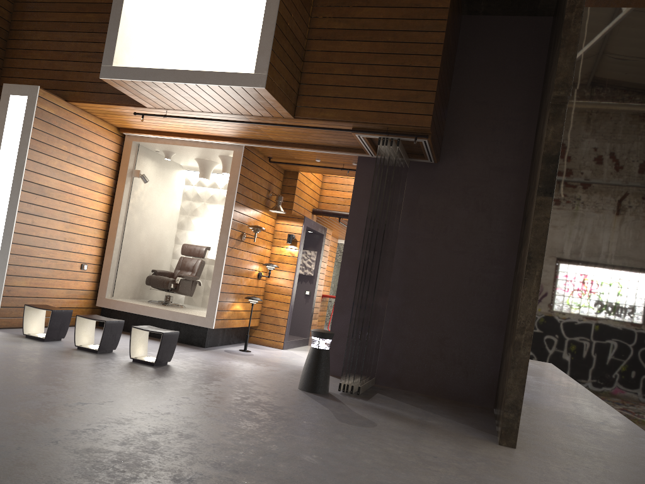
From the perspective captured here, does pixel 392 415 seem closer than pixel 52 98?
Yes

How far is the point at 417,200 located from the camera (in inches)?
295

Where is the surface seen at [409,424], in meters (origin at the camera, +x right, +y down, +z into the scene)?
(0.83, 1.49, 5.37)

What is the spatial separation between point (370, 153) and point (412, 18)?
1718mm

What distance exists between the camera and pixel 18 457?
3010 millimetres

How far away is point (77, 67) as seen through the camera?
24.4 feet

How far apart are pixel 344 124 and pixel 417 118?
0.85m

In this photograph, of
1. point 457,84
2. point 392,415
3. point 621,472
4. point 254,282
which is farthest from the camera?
point 254,282

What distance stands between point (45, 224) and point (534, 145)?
6.41 m

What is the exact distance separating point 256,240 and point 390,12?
4.07m

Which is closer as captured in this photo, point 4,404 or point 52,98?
point 4,404

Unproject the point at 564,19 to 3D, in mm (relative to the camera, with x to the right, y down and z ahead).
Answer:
(2200, -2282, 5080)

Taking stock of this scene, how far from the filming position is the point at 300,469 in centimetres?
356

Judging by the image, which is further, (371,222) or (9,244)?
(9,244)

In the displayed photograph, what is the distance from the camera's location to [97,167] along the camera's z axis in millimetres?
8206

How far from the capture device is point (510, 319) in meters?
6.30

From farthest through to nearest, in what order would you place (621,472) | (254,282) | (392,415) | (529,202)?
1. (254,282)
2. (529,202)
3. (392,415)
4. (621,472)

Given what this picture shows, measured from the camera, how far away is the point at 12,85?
709 centimetres

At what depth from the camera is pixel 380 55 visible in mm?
6311

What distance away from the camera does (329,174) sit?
942 centimetres

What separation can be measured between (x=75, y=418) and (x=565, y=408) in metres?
6.81

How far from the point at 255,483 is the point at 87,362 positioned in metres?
3.37

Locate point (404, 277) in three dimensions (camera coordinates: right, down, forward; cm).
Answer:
(109, 10, 746)
